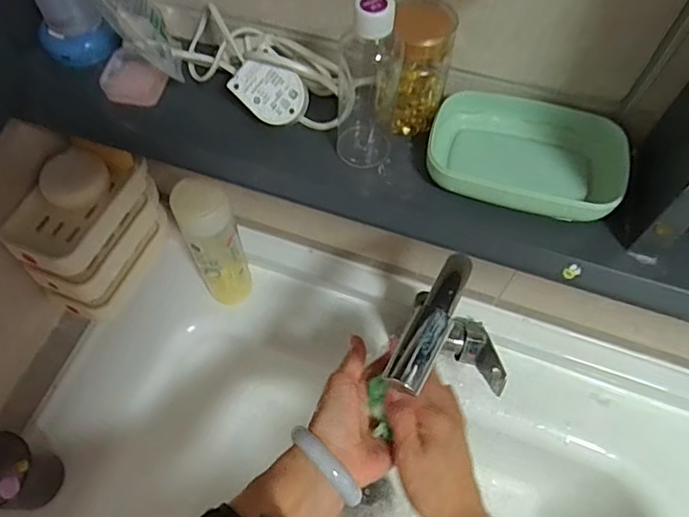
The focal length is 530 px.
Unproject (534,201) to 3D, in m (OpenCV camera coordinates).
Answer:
(0.123, -0.038, 0.357)

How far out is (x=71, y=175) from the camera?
0.50 m

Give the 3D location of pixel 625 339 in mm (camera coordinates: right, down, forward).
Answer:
(309, 90, 614)

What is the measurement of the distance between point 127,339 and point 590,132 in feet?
1.85

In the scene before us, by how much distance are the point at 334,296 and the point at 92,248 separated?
0.992 ft

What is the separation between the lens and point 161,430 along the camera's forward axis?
642 mm

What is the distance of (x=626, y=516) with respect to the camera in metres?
0.62

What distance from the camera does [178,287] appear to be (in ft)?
2.26

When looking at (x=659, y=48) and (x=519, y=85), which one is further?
(x=519, y=85)

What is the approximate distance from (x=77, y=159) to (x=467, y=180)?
38.0 centimetres

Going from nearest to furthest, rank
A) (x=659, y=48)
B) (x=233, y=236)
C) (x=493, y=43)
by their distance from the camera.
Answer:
(x=659, y=48) < (x=493, y=43) < (x=233, y=236)

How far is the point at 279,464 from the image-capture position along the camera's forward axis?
1.310 feet

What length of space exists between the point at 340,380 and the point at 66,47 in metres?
0.36

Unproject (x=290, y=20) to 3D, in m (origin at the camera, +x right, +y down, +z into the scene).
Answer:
(-0.042, -0.181, 0.398)

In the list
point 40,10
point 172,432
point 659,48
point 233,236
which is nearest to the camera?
point 659,48

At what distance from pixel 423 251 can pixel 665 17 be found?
1.105 ft

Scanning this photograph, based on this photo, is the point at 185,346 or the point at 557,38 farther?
the point at 185,346

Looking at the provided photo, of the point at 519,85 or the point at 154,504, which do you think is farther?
the point at 154,504

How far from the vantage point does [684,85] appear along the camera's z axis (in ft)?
1.13

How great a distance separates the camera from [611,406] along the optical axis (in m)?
0.64

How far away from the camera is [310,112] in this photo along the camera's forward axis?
1.320 ft

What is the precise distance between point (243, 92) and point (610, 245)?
273mm

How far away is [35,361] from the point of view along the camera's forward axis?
0.57 meters
